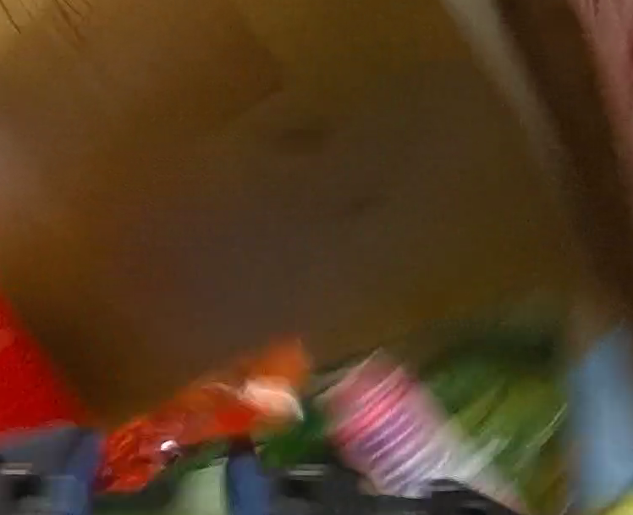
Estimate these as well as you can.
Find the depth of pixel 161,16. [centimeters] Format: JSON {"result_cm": 31.7}
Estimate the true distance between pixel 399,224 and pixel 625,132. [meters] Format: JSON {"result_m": 0.143}
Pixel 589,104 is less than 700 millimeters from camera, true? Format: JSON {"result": true}
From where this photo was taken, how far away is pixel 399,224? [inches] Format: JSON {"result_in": 14.0}
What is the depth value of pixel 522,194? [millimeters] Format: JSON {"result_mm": 337}
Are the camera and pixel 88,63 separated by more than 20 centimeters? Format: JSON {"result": true}
